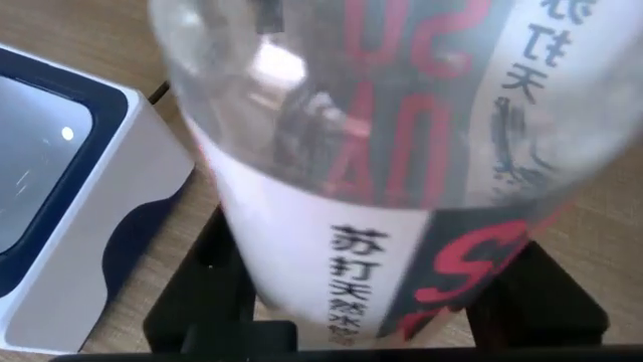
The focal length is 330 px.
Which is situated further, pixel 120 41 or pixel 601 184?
pixel 120 41

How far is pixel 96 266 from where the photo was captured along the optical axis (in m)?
0.14

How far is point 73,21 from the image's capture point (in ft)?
0.84

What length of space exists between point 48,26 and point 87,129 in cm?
18.9

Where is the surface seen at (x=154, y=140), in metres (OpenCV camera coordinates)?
(-0.077, -0.018, 0.152)

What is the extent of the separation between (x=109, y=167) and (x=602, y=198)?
0.26m

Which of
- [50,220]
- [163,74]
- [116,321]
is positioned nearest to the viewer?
[50,220]

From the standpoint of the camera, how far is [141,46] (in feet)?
0.80

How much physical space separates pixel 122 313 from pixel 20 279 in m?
0.06

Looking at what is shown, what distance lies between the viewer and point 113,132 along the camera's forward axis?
0.13 meters

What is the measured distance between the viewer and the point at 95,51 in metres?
0.24

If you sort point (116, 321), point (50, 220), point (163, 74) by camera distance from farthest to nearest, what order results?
point (163, 74)
point (116, 321)
point (50, 220)

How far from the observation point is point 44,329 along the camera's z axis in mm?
129

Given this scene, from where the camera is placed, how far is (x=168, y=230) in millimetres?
181

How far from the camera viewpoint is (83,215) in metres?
0.13

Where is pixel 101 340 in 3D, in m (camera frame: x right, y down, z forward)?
(-0.105, 0.078, 0.158)

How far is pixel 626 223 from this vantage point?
0.611ft

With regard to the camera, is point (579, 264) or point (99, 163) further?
point (579, 264)

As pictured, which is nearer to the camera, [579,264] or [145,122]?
[145,122]

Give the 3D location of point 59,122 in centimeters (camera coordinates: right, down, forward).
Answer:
(-11.0, -2.4, 13.8)

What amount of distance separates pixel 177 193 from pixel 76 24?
18.2 cm

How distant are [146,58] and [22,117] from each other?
116 mm

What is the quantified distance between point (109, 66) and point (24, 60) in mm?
95
